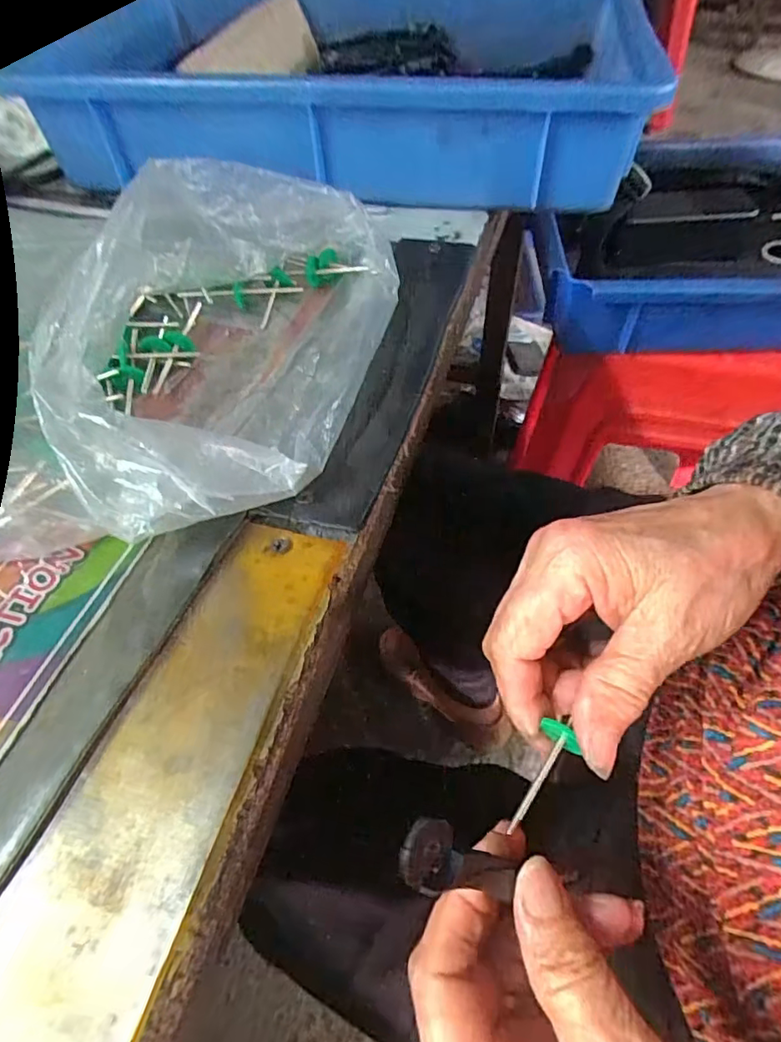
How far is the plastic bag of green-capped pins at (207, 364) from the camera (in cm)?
26.1
